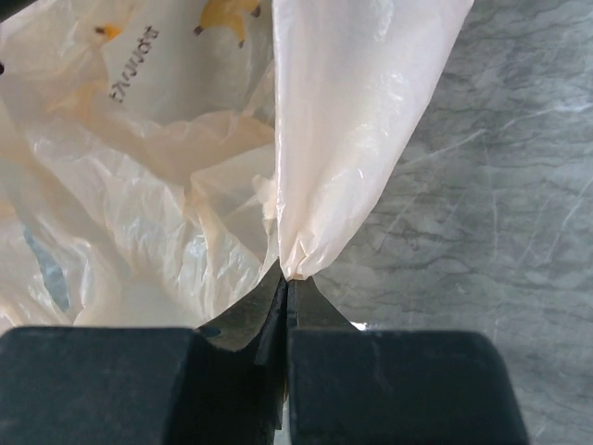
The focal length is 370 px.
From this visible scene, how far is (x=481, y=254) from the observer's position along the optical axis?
0.634 ft

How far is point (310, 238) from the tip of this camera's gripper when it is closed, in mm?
21

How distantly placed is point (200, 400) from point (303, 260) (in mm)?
92

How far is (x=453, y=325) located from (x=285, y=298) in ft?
0.44

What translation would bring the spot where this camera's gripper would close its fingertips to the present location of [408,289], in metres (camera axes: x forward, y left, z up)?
(0.058, -0.065, -0.021)

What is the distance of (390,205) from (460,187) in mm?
39

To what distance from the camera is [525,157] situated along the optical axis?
18.8 centimetres

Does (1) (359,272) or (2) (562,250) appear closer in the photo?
(2) (562,250)

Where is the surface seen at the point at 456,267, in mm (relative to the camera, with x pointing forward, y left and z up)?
(198, -83, -25)

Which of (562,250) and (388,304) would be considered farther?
(388,304)

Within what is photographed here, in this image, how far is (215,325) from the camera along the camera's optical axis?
80 millimetres

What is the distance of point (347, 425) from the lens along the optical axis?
0.095 feet

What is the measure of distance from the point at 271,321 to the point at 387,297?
141 millimetres

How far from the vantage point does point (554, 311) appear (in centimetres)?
17.8

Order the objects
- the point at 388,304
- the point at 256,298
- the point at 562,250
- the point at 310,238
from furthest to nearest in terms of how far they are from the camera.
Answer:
the point at 388,304, the point at 562,250, the point at 310,238, the point at 256,298

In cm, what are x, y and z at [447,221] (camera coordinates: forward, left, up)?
(20.1, -7.9, 0.0)

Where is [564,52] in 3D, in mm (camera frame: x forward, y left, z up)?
(184, -133, 86)

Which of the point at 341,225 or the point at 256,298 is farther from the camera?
the point at 341,225

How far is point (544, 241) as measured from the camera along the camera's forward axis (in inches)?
7.16

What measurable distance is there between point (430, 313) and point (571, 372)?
69 mm

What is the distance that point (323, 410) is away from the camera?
3.0 cm

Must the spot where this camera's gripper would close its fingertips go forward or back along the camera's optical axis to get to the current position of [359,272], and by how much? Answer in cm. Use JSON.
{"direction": "forward", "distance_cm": 7.0}

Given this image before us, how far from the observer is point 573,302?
175mm

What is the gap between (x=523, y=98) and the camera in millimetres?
190

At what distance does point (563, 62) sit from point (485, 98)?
3.9cm

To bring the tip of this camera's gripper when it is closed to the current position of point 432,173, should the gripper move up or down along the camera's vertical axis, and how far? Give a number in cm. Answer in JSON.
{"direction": "up", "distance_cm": 4.5}

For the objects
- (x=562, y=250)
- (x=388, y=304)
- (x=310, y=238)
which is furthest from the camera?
(x=388, y=304)
